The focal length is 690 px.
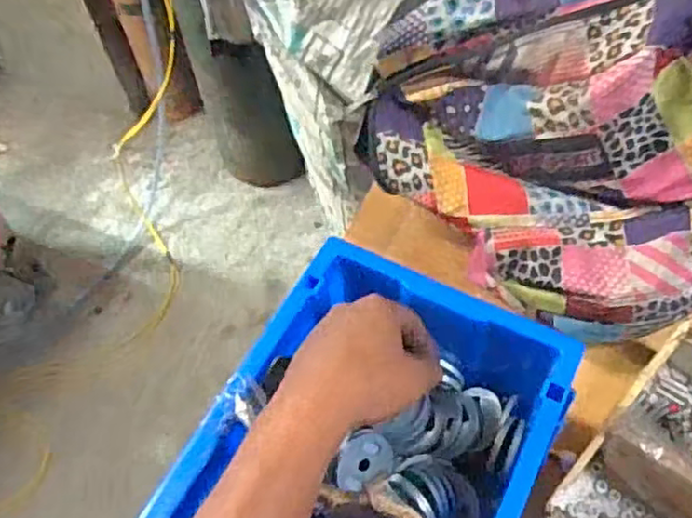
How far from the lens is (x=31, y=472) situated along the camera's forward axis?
1.512m

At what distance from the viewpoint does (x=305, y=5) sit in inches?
43.48

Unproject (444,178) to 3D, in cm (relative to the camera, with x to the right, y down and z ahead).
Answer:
(8.7, -7.0, 58.5)

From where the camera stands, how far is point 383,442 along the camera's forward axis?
52.5 cm

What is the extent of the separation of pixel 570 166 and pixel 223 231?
4.184 feet

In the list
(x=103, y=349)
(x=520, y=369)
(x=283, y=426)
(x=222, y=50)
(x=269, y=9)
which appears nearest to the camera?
(x=283, y=426)

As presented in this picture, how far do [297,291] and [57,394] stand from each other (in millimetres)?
1274

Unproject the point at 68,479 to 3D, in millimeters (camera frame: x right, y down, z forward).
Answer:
(-566, 457, 1524)

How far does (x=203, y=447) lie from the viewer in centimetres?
44.2

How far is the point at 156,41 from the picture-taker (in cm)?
157.1

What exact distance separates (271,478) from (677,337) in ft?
1.213

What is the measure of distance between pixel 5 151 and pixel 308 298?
5.689ft

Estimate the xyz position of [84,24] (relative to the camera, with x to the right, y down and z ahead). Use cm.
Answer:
(-60.5, -55.5, 169.3)

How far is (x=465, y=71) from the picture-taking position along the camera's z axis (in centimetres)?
58.5

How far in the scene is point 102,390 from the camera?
1.616 meters

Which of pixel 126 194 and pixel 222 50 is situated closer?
pixel 222 50

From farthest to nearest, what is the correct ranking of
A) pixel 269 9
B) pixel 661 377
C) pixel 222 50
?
pixel 222 50 → pixel 269 9 → pixel 661 377

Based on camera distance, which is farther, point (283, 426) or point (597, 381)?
point (597, 381)

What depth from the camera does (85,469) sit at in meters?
1.545

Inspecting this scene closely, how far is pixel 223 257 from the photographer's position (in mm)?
1723

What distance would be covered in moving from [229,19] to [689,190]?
101.8 cm

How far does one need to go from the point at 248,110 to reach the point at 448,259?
0.983 m

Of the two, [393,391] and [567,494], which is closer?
[393,391]
